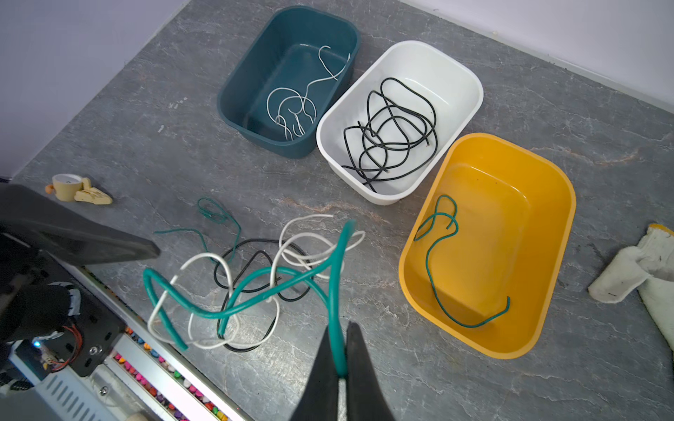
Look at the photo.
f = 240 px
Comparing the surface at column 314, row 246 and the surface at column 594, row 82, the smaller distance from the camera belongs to the surface at column 314, row 246.
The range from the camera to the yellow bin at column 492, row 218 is 35.4 centimeters.
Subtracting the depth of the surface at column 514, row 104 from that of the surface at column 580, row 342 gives -10.6 centimeters.
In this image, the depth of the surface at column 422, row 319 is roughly 32.2 centimeters.
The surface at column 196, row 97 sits 44.7 centimeters from the camera.
